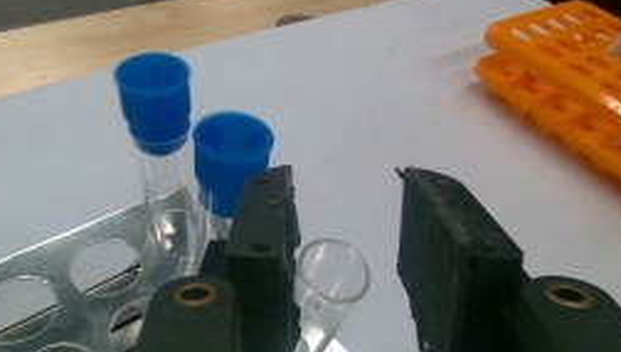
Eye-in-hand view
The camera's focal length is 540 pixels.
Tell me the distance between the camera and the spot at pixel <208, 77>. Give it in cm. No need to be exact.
I'd say 34 cm.
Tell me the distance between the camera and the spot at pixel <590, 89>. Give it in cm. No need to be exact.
I'd say 33 cm.
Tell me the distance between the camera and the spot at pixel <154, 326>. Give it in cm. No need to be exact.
I'd say 6 cm.
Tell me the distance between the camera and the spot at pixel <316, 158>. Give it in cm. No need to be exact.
I'd say 30 cm.
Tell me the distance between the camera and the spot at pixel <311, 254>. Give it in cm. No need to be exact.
I'd say 10 cm.
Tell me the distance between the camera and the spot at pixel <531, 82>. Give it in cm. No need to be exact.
I'd say 37 cm.
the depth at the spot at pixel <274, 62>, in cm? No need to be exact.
That's 37 cm.
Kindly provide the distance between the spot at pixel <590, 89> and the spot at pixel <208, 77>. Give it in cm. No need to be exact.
About 23 cm.
